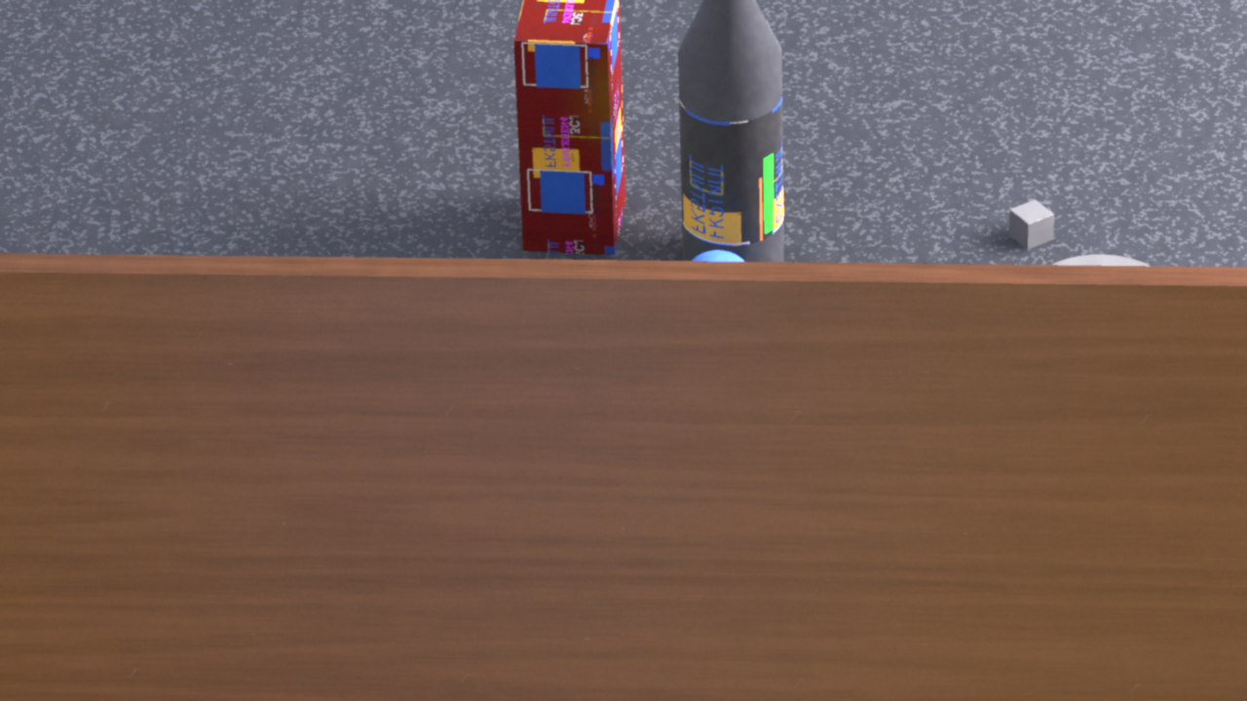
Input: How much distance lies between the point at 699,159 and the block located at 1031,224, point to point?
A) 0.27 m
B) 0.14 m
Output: A)
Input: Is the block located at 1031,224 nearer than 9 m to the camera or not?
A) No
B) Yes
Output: B)
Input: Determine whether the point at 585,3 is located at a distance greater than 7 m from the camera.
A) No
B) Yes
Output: A)
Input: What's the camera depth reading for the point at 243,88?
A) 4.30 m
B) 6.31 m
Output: A)
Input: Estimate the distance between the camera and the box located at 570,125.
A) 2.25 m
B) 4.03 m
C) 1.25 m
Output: B)
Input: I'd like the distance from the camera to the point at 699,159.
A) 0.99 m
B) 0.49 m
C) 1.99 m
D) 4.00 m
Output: D)
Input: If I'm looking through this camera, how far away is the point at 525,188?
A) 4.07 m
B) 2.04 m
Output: A)
